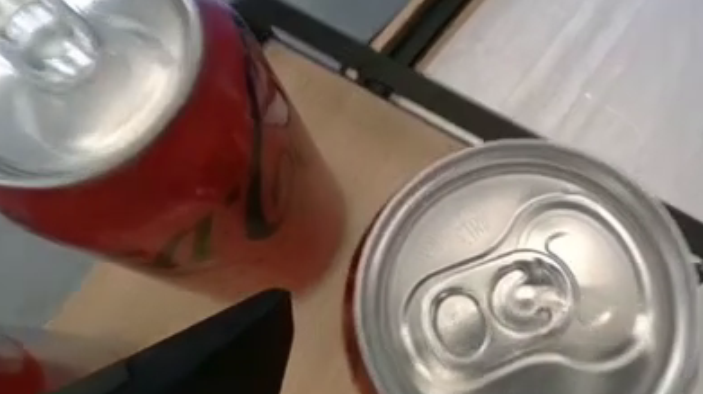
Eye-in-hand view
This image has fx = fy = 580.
[request] Which side of the silver-topped can located at <524, 285> is the inner side, facing the red cola can located at <105, 107>, in the image, left or right?
[reply] Left
[request] Excluding the object nearer the right edge of the view, which one remains, the silver-topped can located at <524, 285> or the red cola can located at <105, 107>?
[reply] The red cola can
